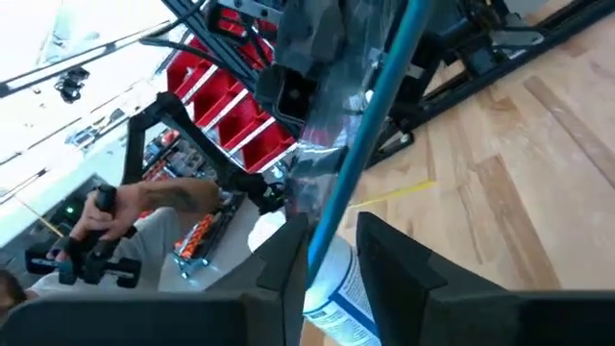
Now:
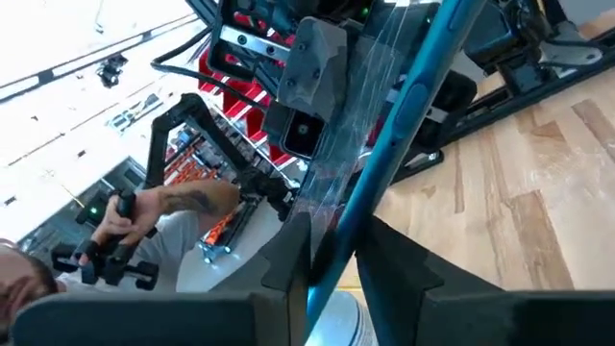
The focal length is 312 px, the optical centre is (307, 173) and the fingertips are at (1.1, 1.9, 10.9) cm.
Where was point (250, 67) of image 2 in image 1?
[243, 34]
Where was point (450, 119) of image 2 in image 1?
[426, 76]
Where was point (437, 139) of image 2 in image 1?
[415, 96]
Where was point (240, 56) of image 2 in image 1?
[234, 23]
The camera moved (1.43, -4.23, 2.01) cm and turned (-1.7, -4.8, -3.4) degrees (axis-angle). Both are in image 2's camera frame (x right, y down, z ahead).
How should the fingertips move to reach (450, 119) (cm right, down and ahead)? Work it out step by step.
In image 1: (426, 76)
Lens distortion: small
Corrected for the turn = (426, 76) rotated by (1.7, 4.8, 3.4) degrees = (465, 70)
Parallax in y = 70 - 119 = -49 px
Pixels from centre = 70 - 173 = -103 px
Depth = (focal length × move down - pixels from centre × move ahead) / parallax = (312 × (-4.23) - (-103) × 2.01) / (-49) = (-1319.76 - (-207.03)) / (-49) = -1112.73 / (-49) = 22.7 cm
Right of the camera = (x - centre x) × depth / focal length = (450 - 307) × 22.7 / 312 = 10.4 cm
Down from the camera = (y - centre y) × depth / focal length = (119 - 173) × 22.7 / 312 = -3.9 cm
Offset = (right, down, depth) - fingertips = (10.4, -3.9, 22.7) - (1.1, 1.9, 10.9) = (9.3, -5.8, 11.8) cm
Between the fingers? no
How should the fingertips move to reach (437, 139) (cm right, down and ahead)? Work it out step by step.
In image 1: (415, 96)
Lens distortion: small
Corrected for the turn = (415, 96) rotated by (1.7, 4.8, 3.4) degrees = (451, 91)
Parallax in y = 91 - 139 = -48 px
Pixels from centre = 91 - 173 = -82 px
Depth = (focal length × move down - pixels from centre × move ahead) / parallax = (312 × (-4.23) - (-82) × 2.01) / (-48) = (-1319.76 - (-164.82)) / (-48) = -1154.94 / (-48) = 24.1 cm
Right of the camera = (x - centre x) × depth / focal length = (437 - 307) × 24.1 / 312 = 10.0 cm
Down from the camera = (y - centre y) × depth / focal length = (139 - 173) × 24.1 / 312 = -2.6 cm
Offset = (right, down, depth) - fingertips = (10.0, -2.6, 24.1) - (1.1, 1.9, 10.9) = (8.9, -4.5, 13.2) cm
Between the fingers? no
